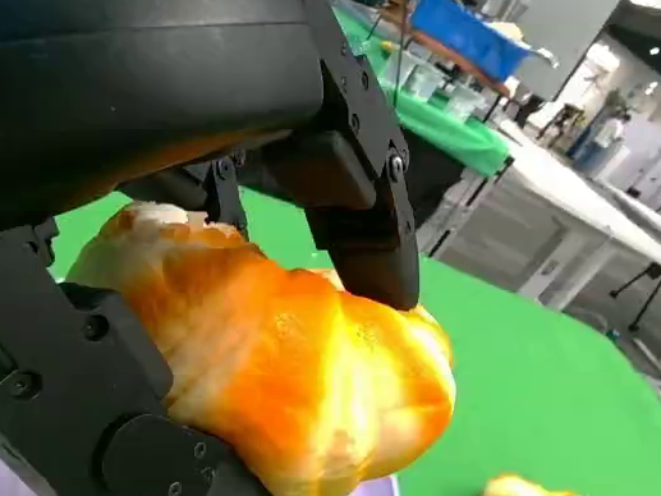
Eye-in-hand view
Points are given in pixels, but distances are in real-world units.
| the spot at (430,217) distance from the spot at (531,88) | 0.43 meters |
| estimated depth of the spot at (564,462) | 0.36 meters |
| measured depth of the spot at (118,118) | 0.06 meters |
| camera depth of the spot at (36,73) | 0.06 meters |
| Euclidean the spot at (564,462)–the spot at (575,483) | 0.02 meters |
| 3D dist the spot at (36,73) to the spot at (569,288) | 2.53 meters |
